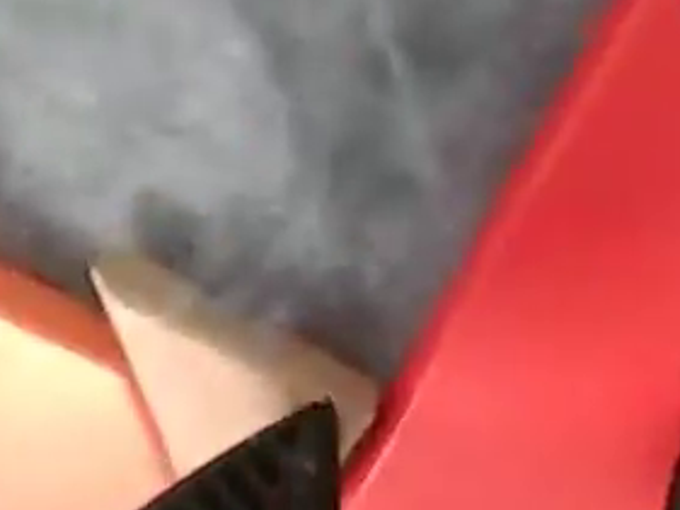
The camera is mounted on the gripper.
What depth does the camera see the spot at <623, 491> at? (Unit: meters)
About 0.129 meters.
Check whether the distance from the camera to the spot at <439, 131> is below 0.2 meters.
Yes.
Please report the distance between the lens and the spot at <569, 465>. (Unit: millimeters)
About 128 millimeters.
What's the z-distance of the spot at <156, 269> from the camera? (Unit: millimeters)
About 121 millimeters.
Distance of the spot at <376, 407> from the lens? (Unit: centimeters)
About 12.8 centimeters.
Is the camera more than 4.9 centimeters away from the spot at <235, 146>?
Yes.
